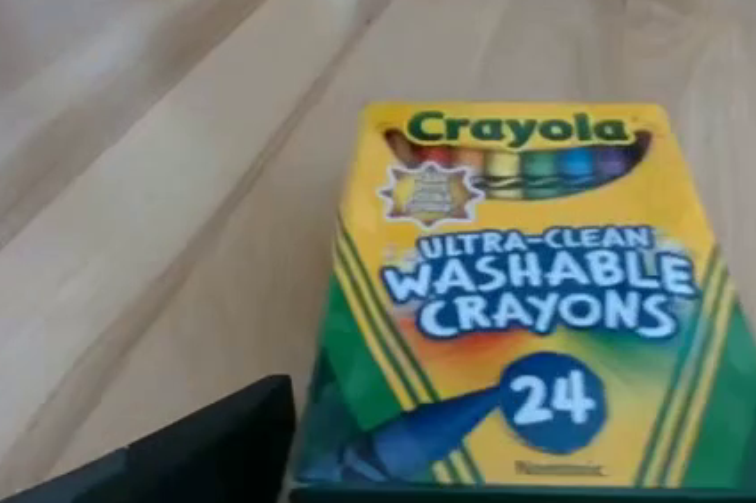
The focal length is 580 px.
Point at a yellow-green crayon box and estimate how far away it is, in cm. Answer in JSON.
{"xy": [543, 423], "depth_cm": 8.1}
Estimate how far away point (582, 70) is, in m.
0.202
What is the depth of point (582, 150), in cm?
11.9
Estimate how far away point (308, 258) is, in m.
0.138
